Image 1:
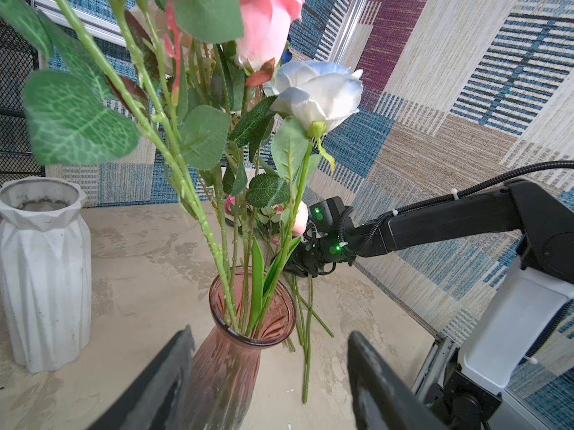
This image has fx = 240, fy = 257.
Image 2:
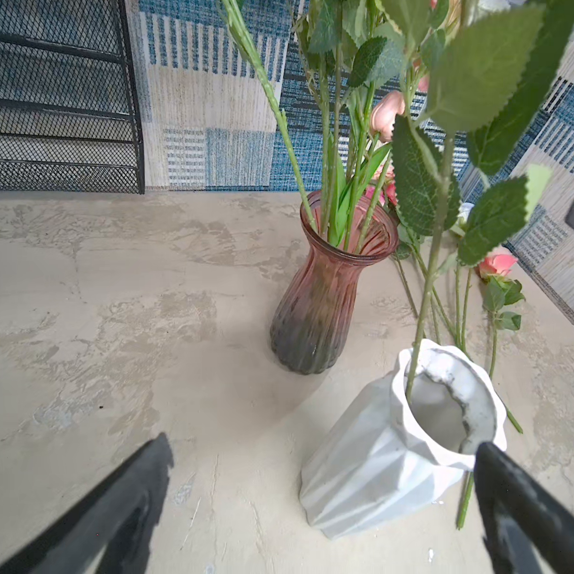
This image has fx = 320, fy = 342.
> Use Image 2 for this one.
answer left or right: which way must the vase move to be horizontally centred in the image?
Left
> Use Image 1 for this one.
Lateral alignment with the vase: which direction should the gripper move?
Left
